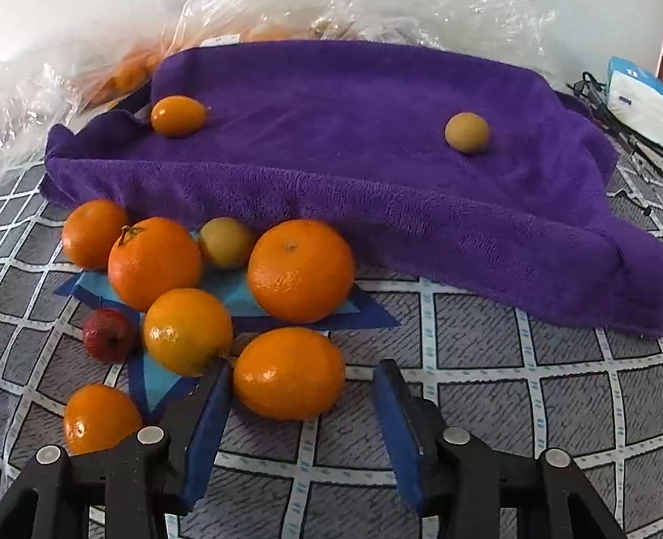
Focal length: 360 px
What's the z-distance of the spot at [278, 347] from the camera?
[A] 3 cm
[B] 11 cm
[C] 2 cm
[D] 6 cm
B
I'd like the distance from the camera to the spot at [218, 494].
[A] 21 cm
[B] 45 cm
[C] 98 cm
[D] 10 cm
D
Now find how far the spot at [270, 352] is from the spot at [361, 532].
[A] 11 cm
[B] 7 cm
B
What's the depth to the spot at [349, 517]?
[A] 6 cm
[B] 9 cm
B
